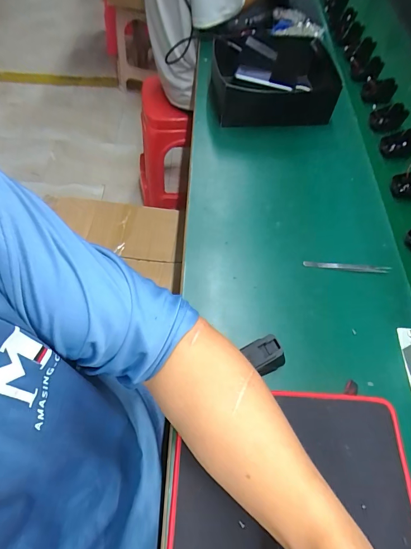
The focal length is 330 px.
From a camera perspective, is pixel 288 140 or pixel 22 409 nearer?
pixel 22 409

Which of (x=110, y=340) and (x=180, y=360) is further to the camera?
(x=180, y=360)

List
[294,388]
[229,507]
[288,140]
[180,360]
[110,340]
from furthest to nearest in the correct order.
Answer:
[288,140] → [294,388] → [229,507] → [180,360] → [110,340]

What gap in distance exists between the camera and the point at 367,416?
0.409m

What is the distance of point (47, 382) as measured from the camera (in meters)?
0.254

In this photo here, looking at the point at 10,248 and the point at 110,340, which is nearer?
the point at 10,248

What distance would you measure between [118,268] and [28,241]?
3.36 inches

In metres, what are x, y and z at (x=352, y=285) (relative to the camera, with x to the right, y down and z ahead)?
(0.221, 0.017, 0.500)

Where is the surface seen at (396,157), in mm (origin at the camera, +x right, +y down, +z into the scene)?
(363, -222, 633)

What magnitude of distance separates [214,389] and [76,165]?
156.7 cm

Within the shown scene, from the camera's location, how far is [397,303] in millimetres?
484

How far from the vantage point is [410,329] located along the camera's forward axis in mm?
465

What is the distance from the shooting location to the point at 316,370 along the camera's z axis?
1.444ft

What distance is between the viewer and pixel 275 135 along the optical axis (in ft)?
2.197

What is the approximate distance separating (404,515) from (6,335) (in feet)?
1.437

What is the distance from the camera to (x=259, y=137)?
2.174 ft

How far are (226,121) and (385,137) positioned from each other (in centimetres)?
30.6

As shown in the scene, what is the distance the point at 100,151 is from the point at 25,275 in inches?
59.92

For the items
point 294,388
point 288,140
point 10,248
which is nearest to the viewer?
point 10,248

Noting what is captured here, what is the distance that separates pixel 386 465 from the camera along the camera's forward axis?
0.385 metres

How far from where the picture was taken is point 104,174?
1536 mm

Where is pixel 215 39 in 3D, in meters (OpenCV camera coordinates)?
(0.021, -0.474, 0.673)

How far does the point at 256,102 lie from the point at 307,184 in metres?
0.190
